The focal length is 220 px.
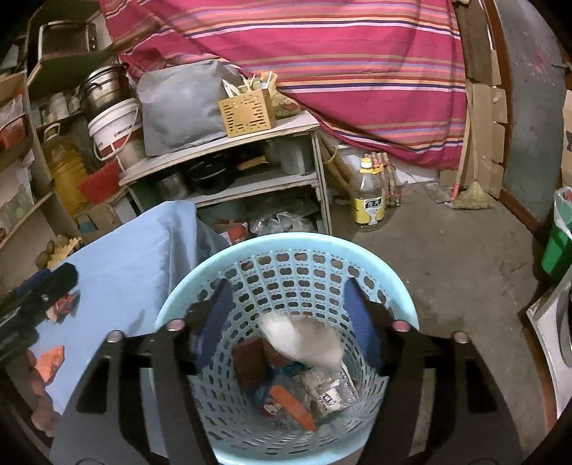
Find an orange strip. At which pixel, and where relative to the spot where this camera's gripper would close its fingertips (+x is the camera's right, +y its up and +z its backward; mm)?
(293, 408), offset (8, -182, -72)

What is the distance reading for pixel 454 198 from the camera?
0.989m

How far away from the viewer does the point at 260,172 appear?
0.841 metres

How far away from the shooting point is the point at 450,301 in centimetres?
60.6

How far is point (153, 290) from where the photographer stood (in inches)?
10.07

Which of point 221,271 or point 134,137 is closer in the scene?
point 221,271

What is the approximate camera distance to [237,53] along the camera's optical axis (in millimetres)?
714

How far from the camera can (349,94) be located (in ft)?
2.715

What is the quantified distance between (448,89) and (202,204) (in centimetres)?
135.9

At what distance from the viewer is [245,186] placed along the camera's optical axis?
2.627 feet

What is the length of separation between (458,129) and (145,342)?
1487 millimetres

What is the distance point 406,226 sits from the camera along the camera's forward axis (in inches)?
37.99

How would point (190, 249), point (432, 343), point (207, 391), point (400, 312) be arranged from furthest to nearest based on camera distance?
point (190, 249)
point (207, 391)
point (400, 312)
point (432, 343)

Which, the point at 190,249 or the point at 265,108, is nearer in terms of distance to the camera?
the point at 190,249

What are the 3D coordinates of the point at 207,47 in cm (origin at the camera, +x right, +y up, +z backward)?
(-35.9, 82.4, -70.7)

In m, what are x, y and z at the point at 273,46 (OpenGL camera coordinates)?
(-0.051, 0.765, -0.697)

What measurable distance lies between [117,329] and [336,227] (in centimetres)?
97.7

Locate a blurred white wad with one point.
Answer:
[304,340]

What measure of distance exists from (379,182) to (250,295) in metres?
0.815

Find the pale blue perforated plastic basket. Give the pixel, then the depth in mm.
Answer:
(222, 265), 260 mm
